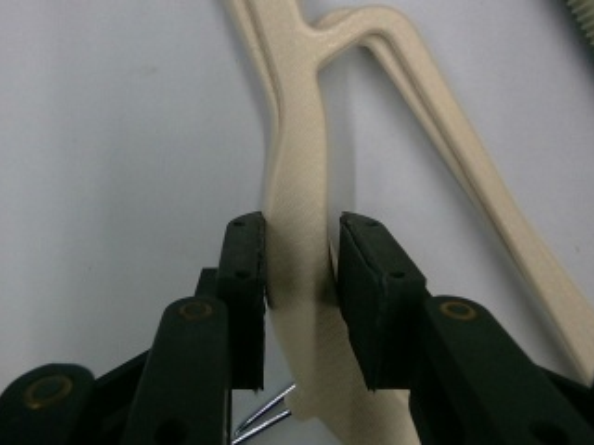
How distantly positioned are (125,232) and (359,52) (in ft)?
0.269

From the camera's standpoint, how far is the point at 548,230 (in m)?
0.119

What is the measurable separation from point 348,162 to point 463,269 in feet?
0.149

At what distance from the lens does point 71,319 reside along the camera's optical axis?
0.112 m

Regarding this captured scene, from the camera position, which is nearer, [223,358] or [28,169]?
[223,358]

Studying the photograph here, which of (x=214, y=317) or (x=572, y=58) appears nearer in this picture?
(x=214, y=317)

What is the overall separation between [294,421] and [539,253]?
8.5 cm

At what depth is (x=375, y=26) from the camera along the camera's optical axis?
89 millimetres

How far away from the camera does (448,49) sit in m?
0.113

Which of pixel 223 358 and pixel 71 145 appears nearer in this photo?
pixel 223 358

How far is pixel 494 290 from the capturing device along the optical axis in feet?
0.394

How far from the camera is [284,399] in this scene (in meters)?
0.112

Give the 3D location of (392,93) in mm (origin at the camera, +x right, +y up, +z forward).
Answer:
(26, 35, 113)

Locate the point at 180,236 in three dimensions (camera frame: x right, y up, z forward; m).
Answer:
(-0.033, -0.004, 0.112)

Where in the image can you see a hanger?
(296,139)

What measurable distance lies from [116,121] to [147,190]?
21 mm

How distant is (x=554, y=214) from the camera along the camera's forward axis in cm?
11.9

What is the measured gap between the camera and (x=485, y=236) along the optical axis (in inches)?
4.66
